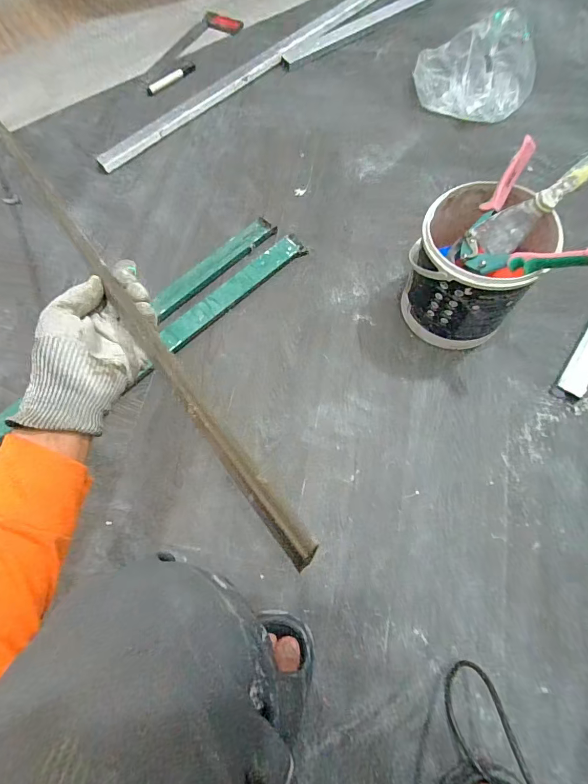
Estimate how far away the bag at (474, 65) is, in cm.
85.9
